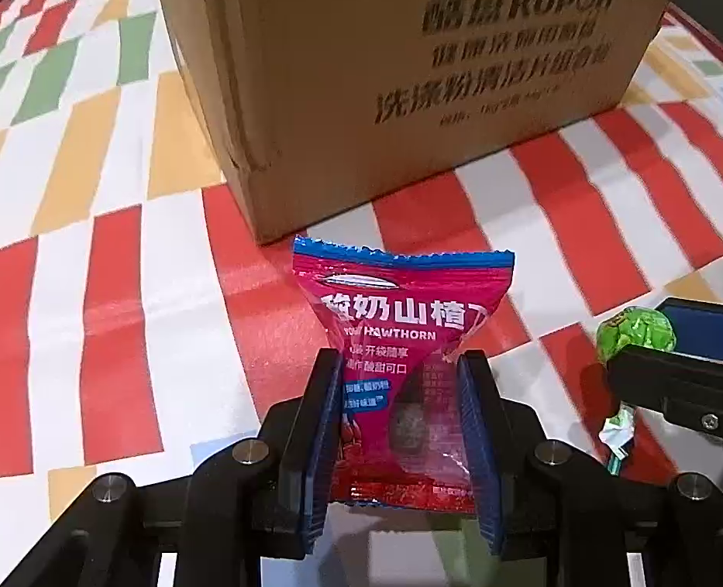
**camera to the point at (x=566, y=351) distance pls
(in centimetres) Reply in plain English.**
Close to 17.1 cm.

**Give me the depth of the point at (x=279, y=189). (in centimetres) Reply in plain English.**
Looks like 16.9 cm.

**What's the camera depth reading for the point at (x=109, y=447) in centimetres? Reply in plain English.**
The point at (x=109, y=447) sits about 15.2 cm away.

**What's the camera depth reading for the point at (x=100, y=134) in centimetres? Reply in plain English.**
The camera is 23.4 cm from the point at (x=100, y=134).

**Which is more close to camera, the point at (x=39, y=218) or the point at (x=688, y=445)? Reply in plain English.**
The point at (x=688, y=445) is closer.

